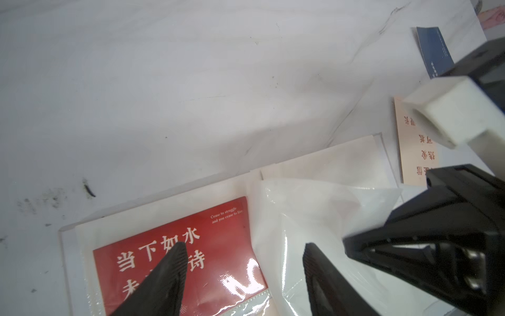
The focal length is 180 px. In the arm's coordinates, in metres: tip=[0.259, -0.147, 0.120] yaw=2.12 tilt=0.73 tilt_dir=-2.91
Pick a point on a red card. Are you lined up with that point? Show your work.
Red card: at (225, 280)
Going straight down, the gripper lands at: (226, 226)
Gap right in the picture ≈ 0.002 m
Gap up in the picture ≈ -0.049 m
Picture right, in the arm's axes = (cos(yaw), sin(yaw)) = (cos(2.12), sin(2.12)) = (-0.522, 0.853)
Picture up, in the arm's axes = (-sin(yaw), cos(yaw)) = (-0.853, -0.522)
Move = gap right × picture right + gap up × picture up = 0.002 × (-0.522, 0.853) + (-0.049) × (-0.853, -0.522) = (0.041, 0.027) m
Target = tip + move = (0.259, -0.147) + (0.041, 0.027) = (0.300, -0.120) m
Length of the move = √(0.041² + 0.027²) = 0.049 m
Lined up (within 0.02 m)? 0.049 ≥ 0.02, so no
